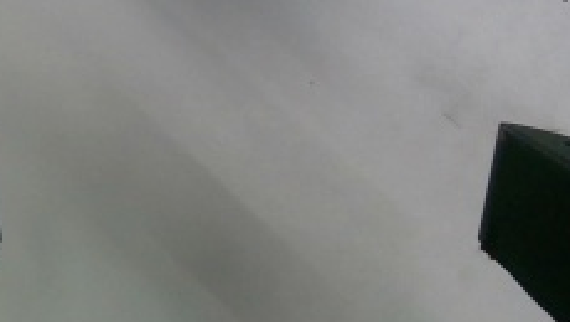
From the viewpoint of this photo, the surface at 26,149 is 14 cm away.
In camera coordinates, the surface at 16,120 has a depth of 14 cm.
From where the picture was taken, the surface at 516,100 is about 16 cm away.
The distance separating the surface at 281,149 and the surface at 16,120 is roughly 8 cm.
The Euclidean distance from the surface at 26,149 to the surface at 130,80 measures 4 cm.
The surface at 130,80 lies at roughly 15 cm from the camera.
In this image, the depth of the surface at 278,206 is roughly 15 cm.
